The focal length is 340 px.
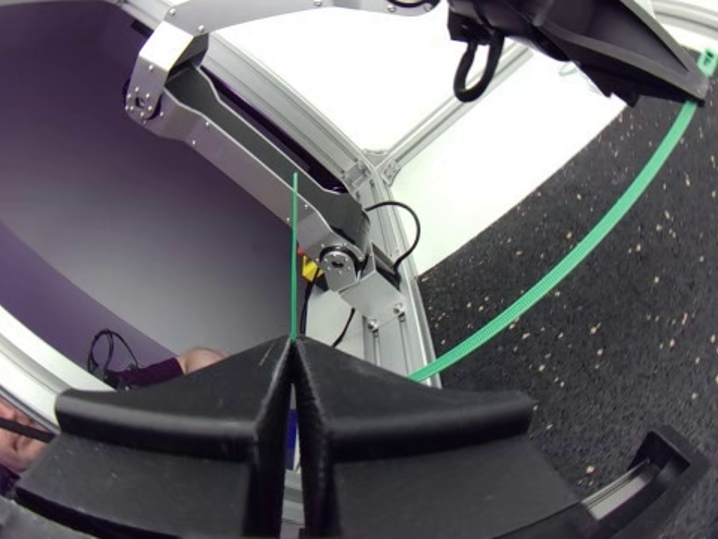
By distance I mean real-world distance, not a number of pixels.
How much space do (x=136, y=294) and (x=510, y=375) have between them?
4.318ft

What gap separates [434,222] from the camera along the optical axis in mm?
528

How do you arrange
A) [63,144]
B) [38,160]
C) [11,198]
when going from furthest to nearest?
[63,144], [38,160], [11,198]

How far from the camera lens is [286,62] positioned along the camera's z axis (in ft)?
1.951

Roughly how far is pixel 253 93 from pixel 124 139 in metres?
1.421

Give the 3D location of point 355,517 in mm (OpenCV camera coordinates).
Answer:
(1, 29, 32)

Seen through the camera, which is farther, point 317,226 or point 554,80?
point 554,80

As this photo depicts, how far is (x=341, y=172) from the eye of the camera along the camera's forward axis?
71.3 cm

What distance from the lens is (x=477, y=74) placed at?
0.620m

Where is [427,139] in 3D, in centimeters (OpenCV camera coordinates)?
(15.4, -27.4, 68.8)

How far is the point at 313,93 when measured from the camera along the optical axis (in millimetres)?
644

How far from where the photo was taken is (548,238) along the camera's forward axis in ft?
1.090

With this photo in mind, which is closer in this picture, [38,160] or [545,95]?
[545,95]

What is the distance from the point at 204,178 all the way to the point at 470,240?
1.787m

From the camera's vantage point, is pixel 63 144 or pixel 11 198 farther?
pixel 63 144

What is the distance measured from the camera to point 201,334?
127.9cm

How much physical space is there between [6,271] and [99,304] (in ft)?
1.319

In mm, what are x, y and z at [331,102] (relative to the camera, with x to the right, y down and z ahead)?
(-48, -352, 659)

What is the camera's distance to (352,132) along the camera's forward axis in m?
0.704

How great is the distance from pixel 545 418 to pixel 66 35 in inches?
124.26

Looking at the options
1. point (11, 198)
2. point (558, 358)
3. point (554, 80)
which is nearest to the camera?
point (558, 358)

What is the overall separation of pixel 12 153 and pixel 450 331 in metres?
1.787

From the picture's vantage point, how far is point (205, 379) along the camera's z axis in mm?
56
